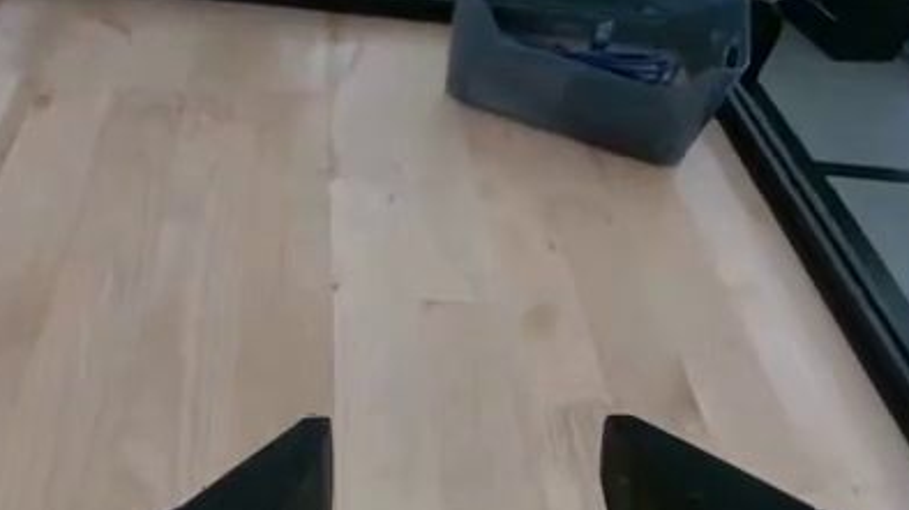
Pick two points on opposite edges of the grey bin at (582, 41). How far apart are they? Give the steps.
Physical span ~ 17.7 cm
Edge pixels: (457, 3), (731, 86)
Span in pixels = sqrt((731 - 457)**2 + (86 - 3)**2) = 286 px
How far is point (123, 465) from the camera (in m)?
0.306
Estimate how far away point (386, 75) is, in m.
0.531
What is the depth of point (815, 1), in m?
2.628
